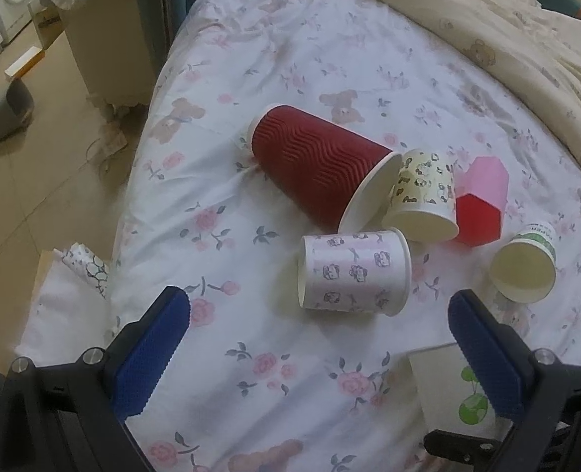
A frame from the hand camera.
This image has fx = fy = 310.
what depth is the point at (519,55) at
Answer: Its depth is about 38.1 cm.
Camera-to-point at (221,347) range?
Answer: 21.0 cm, roughly.
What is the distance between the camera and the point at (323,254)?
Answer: The camera is 20.7 cm from the point at (323,254).
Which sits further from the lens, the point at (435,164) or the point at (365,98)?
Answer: The farther one is the point at (365,98).
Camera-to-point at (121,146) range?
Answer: 85.6 cm from the camera.
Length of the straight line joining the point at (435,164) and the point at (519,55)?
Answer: ~42.6 cm
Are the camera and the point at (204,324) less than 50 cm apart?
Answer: yes
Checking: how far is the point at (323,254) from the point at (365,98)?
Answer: Around 26.3 cm, point to point.
